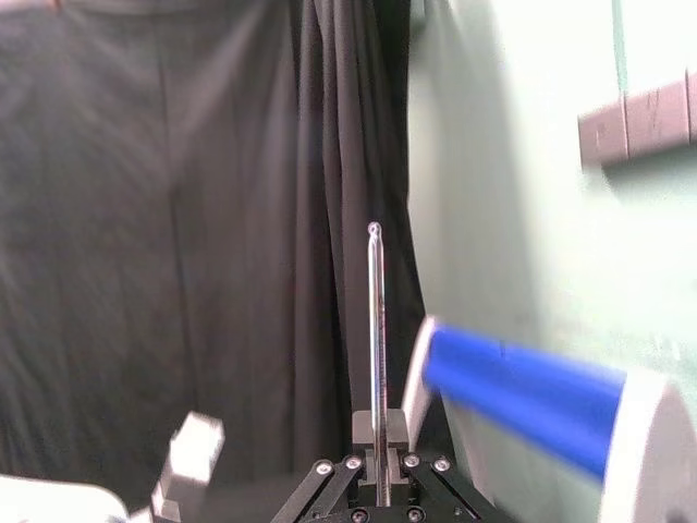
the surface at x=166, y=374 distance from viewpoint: 119.6 centimetres
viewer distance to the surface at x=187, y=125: 118.6 centimetres
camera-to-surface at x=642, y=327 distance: 66.4 centimetres
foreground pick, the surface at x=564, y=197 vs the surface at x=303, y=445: the surface at x=564, y=197
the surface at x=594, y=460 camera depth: 28.2 centimetres
